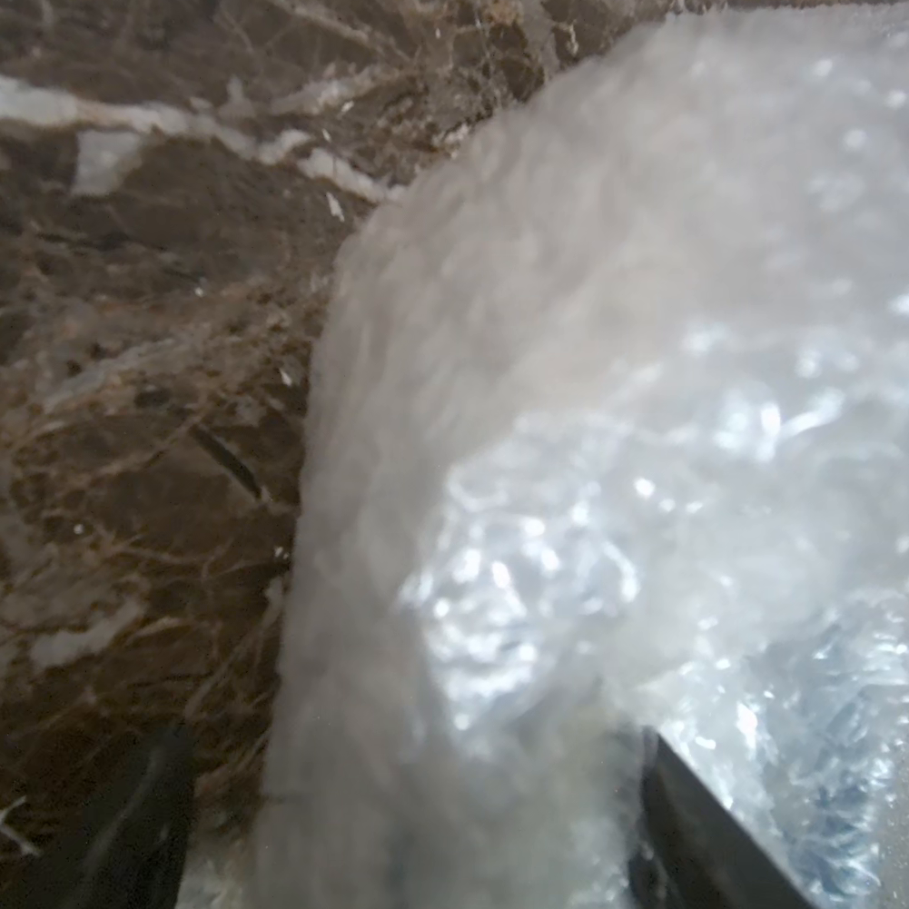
sideways move to the bubble wrap at (x=685, y=273): Right: 2.8 cm.
the bubble wrap at (x=685, y=273) observed depth: 5.9 cm.
